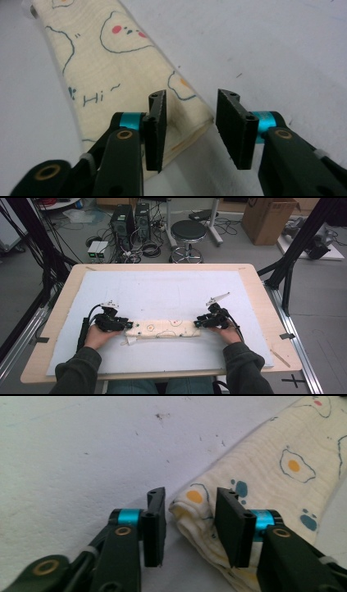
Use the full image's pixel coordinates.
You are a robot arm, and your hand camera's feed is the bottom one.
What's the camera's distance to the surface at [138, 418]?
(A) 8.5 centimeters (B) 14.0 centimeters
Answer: B
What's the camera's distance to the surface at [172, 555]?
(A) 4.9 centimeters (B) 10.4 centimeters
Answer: B
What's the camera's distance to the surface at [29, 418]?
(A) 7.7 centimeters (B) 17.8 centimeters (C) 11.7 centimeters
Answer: C
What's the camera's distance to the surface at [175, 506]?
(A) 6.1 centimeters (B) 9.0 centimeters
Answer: B
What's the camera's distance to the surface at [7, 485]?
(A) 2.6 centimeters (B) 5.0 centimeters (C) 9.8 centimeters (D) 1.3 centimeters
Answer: C
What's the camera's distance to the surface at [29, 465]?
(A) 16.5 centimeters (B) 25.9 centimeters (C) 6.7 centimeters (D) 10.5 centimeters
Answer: D
